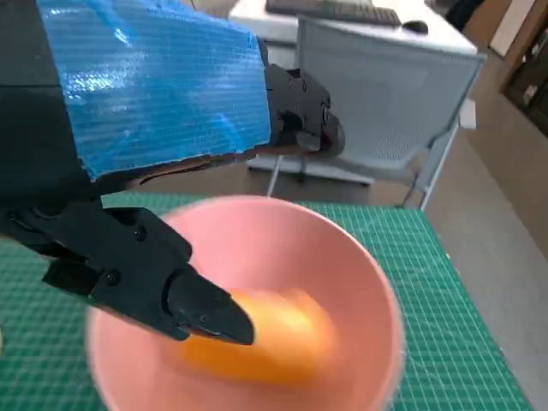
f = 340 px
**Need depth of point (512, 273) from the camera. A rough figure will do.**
~134 cm

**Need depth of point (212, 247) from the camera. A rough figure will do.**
~30 cm

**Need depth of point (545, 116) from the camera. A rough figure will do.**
~224 cm

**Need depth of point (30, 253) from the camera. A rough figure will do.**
~34 cm

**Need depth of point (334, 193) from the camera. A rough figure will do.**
~151 cm

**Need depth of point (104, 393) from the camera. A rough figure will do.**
~16 cm

